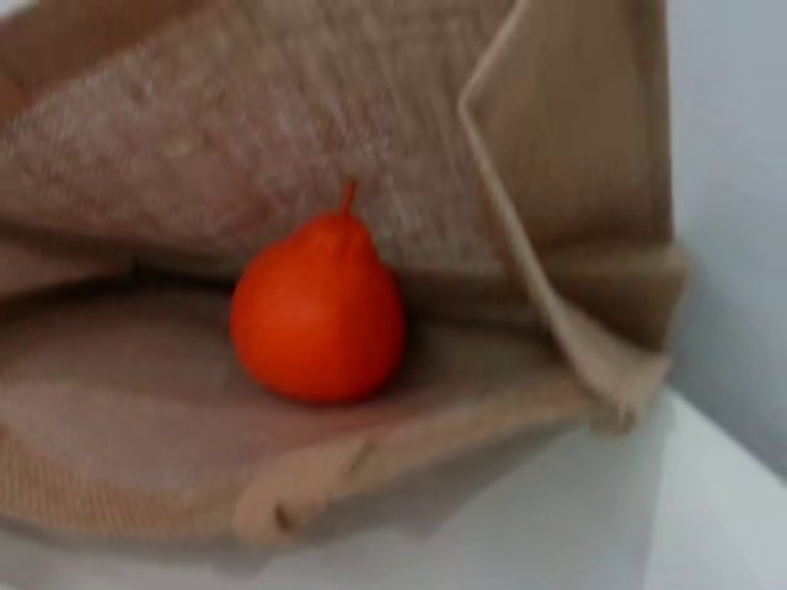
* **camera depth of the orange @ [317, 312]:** 12 inches.
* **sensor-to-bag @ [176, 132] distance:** 12 inches.
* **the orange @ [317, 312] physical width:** 3 inches.
